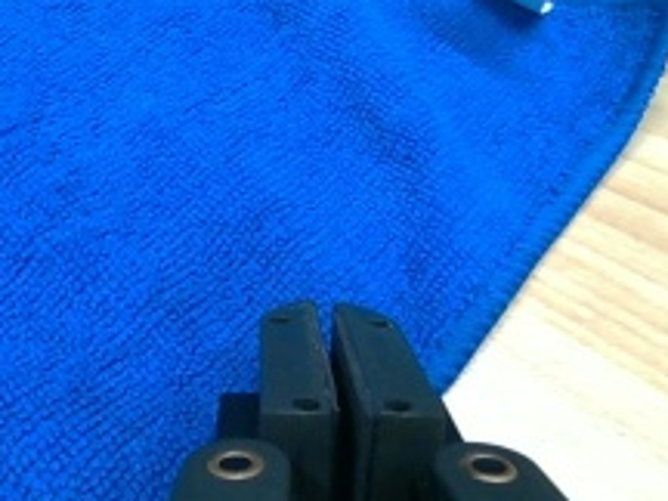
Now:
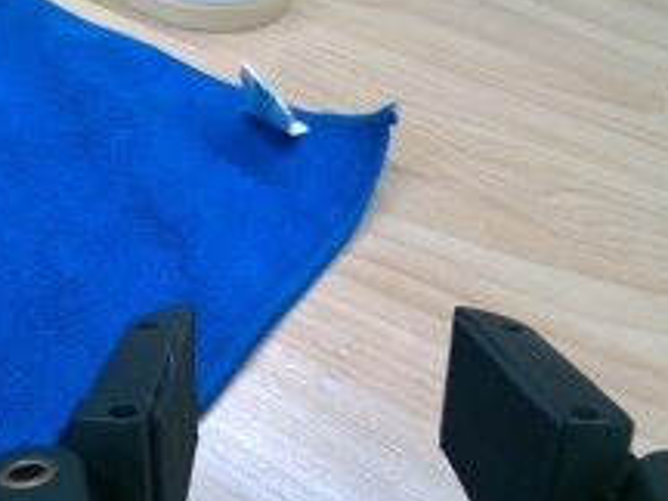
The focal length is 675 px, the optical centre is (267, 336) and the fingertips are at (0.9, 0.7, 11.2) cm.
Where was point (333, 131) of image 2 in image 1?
[590, 9]
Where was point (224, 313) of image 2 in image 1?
[473, 254]
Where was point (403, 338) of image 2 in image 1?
[660, 298]
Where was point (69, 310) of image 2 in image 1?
[276, 239]
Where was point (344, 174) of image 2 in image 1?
[607, 69]
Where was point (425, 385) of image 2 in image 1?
out of view
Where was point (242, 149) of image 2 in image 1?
[470, 32]
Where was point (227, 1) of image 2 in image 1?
out of view
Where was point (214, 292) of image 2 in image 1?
[461, 224]
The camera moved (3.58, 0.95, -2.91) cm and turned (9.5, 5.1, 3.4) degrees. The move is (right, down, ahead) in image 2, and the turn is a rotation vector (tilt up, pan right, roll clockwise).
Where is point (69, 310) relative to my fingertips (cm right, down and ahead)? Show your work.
Same point in image 1: (276, 239)
Lens distortion: small
With the camera's turn undone = (276, 239) rotated by (-9.5, -5.1, -3.4) degrees = (214, 353)
Parallax in x = 214 - 69 = 145 px
Pixels from centre = 214 - 267 = -53 px
Depth = (focal length · move right - pixels from centre · move ahead) / parallax = (675 · 3.58 - (-53) · (-2.91)) / 145 = (2416.5 - 154.23) / 145 = 2262.27 / 145 = 15.6 cm
Right of the camera = (x - centre x) · depth / focal length = (69 - 267) · 15.6 / 675 = -4.6 cm
Down from the camera = (y - centre y) · depth / focal length = (310 - 336) · 15.6 / 675 = -0.6 cm
From the fingertips = (right, down, depth) - fingertips = (-4.6, -0.6, 15.6) - (0.9, 0.7, 11.2) = (-5.5, -1.3, 4.4) cm
Between the fingers? no
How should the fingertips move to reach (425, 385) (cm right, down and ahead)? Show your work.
Same point in image 1: out of view, so can't triangulate
Depth by eye ≈ 16.3 cm
Right of the camera = (x - centre x) · depth / focal length = (425 - 267) · 16.3 / 675 = 3.8 cm
Down from the camera = (y - centre y) · depth / focal length = (385 - 336) · 16.3 / 675 = 1.2 cm
From the fingertips = (right, down, depth) - fingertips = (3.8, 1.2, 16.3) - (0.9, 0.7, 11.2) = (2.9, 0.5, 5.1) cm
Between the fingers? no
